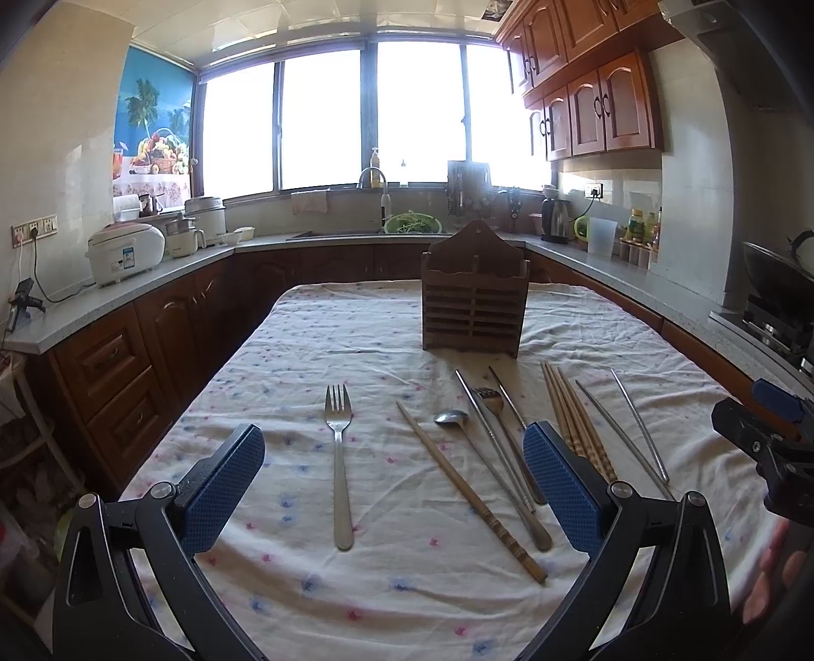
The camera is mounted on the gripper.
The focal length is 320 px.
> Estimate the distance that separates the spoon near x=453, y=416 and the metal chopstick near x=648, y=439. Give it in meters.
0.226 m
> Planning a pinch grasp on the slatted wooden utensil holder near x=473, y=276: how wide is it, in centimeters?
14.4 cm
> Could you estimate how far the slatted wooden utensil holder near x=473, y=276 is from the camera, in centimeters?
40.1 cm
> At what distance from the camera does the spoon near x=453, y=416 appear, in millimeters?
307 mm
